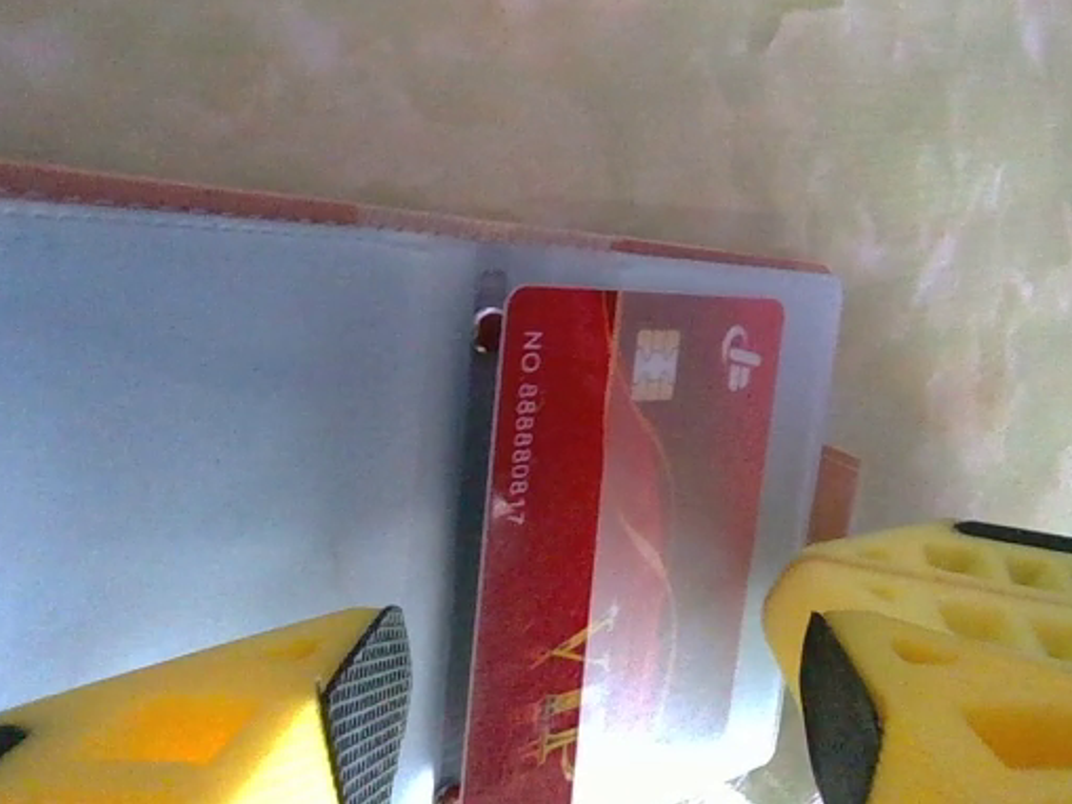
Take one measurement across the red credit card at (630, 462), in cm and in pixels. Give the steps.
Actual size ≈ 7.3 cm
Edge pixels: (603, 750), (646, 293)
Size in the image = √((646 − 603)² + (750 − 293)²) = 459 px
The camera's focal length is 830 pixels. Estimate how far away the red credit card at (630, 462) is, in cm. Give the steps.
Distance from the camera = focal length × actual size ÷ size in the image = 830 × 7.3 ÷ 459 = 13.2 cm
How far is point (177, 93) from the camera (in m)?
0.093
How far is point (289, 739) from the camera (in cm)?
6.4
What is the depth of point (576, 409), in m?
0.116
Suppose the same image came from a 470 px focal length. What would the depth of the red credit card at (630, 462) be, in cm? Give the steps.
Distance from the camera = focal length × actual size ÷ size in the image = 470 × 7.3 ÷ 459 = 7.5 cm
